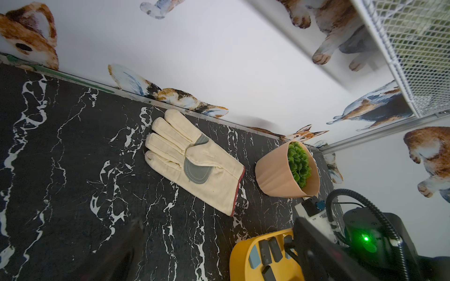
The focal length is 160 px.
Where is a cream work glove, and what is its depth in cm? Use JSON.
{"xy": [183, 155], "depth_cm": 34.0}
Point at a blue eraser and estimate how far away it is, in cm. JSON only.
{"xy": [253, 258], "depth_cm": 34.6}
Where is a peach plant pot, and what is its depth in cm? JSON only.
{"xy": [277, 183], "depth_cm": 38.1}
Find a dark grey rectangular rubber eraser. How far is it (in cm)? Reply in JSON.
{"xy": [264, 250], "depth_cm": 37.1}
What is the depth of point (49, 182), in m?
0.22
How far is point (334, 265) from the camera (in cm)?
6.5
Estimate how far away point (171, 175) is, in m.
0.31
